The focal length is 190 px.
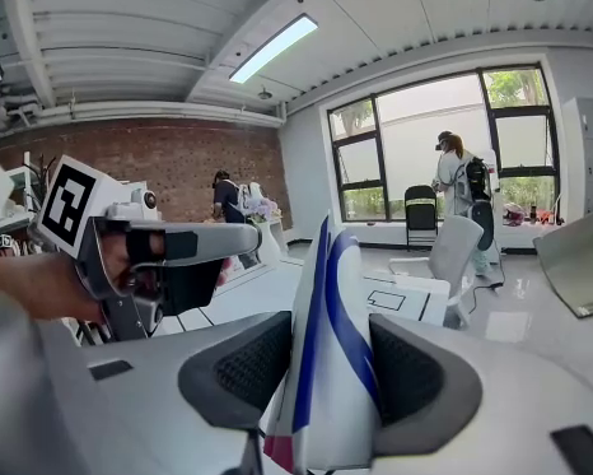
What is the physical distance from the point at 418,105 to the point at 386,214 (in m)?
1.85

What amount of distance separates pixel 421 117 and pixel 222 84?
10.036 ft

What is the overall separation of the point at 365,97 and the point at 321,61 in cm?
100.3

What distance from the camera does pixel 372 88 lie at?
2312mm

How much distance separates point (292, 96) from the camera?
3033 mm

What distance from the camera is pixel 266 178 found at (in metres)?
3.69

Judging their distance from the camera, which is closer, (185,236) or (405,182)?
(185,236)

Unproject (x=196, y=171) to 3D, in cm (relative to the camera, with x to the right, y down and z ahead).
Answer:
(-157.2, -98.8, 279.2)

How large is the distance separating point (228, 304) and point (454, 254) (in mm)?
1024

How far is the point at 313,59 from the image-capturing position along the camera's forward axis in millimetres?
1979

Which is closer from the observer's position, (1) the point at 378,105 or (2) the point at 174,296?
(2) the point at 174,296

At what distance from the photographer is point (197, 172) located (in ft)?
9.22

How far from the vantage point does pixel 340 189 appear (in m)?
3.49

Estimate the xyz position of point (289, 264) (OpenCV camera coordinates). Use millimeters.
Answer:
(-33, 123, 889)

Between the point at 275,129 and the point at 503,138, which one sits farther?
the point at 275,129

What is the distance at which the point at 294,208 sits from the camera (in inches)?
160.87

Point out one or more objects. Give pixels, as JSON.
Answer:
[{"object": "packet", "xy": [334, 322]}]

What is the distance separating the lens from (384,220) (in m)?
3.05
